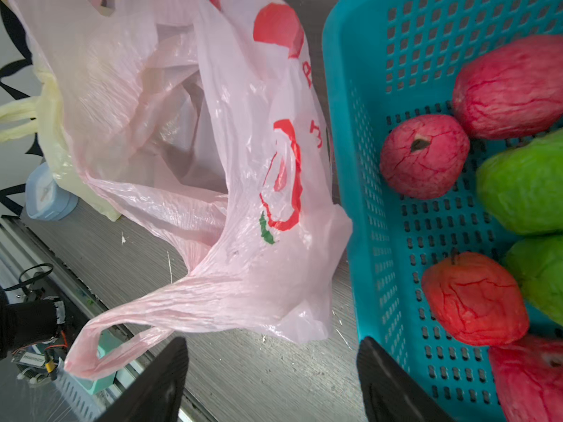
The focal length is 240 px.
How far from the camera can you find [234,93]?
0.441 ft

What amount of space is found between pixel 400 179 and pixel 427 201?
0.174ft

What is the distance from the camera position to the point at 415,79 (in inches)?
8.94

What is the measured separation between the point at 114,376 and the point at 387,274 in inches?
15.71

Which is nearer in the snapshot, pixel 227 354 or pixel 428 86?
pixel 428 86

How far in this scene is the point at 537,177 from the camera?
0.15 m

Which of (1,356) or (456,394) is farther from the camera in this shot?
(1,356)

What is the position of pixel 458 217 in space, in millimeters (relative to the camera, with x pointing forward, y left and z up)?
(216, -161, -5)

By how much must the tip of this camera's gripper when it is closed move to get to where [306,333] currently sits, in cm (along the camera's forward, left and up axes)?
(2.1, -1.2, -0.5)

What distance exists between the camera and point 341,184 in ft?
0.51

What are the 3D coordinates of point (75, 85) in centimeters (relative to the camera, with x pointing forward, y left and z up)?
(20.1, 17.6, 10.0)

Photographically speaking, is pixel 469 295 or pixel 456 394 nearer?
pixel 469 295

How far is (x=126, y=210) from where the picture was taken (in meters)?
0.21

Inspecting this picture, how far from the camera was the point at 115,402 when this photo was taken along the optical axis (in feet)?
0.20

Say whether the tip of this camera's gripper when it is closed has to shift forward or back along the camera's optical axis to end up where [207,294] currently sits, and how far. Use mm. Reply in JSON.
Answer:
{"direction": "forward", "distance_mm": 31}

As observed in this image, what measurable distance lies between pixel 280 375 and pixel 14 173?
2.169 ft

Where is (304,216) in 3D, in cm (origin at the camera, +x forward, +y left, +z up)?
(11.1, -1.0, -0.3)

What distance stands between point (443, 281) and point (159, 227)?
0.23m

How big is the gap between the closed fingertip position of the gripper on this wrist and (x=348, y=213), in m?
0.09

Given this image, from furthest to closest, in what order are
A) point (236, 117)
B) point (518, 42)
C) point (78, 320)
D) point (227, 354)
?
1. point (78, 320)
2. point (227, 354)
3. point (518, 42)
4. point (236, 117)

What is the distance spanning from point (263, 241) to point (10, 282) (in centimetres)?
66.7

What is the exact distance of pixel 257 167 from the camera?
0.414 ft

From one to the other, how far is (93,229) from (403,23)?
1.704ft

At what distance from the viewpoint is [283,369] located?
0.26 m

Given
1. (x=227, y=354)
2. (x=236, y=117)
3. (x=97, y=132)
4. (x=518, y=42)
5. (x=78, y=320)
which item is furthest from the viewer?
(x=78, y=320)

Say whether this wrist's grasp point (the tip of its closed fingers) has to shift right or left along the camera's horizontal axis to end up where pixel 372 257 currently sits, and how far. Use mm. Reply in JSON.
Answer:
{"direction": "right", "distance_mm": 57}

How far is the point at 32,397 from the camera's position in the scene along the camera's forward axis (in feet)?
1.38
